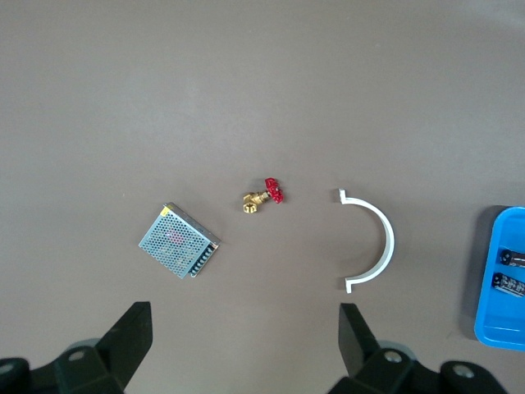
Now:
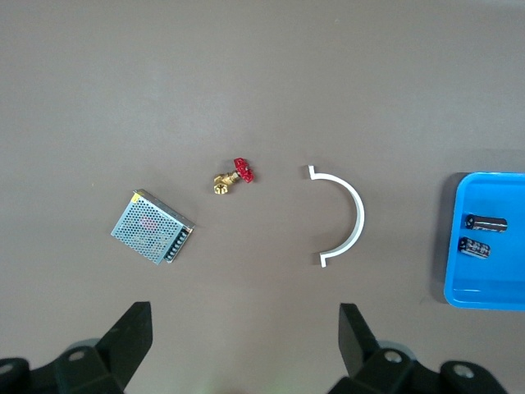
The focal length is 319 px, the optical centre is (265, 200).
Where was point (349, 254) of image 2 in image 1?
[376, 281]
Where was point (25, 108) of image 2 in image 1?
[66, 118]
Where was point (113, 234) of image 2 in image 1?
[141, 245]
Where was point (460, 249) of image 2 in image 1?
[494, 285]
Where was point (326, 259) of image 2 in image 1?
[352, 285]
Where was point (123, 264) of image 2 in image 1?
[147, 275]
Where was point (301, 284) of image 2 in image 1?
[324, 308]
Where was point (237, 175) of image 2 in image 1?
[267, 195]
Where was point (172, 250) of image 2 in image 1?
[197, 265]
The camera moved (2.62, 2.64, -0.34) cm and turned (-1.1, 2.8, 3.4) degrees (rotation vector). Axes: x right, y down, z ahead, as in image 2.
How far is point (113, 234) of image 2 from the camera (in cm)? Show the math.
In image 1: (141, 245)
Lens distortion: small
Corrected for the turn = (141, 245) rotated by (1.1, -2.8, -3.4) degrees = (126, 247)
Disparity in x = 126 - 113 = 13 px
Pixels from centre = 126 - 265 = -139 px
Depth = (focal length * move right - pixels from centre * move ahead) / disparity = (319 * 2.62 - (-139) * (-0.34)) / 13 = (835.78 - 47.26) / 13 = 788.52 / 13 = 60.7 cm
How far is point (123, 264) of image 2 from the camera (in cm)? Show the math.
In image 1: (147, 275)
Lens distortion: small
Corrected for the turn = (147, 275) rotated by (1.1, -2.8, -3.4) degrees = (134, 277)
Disparity in y = 277 - 264 = 13 px
Pixels from centre = 277 - 200 = 77 px
Depth = (focal length * move down - pixels from centre * move ahead) / disparity = (319 * 2.64 - 77 * (-0.34)) / 13 = (842.16 - (-26.18)) / 13 = 868.34 / 13 = 66.8 cm
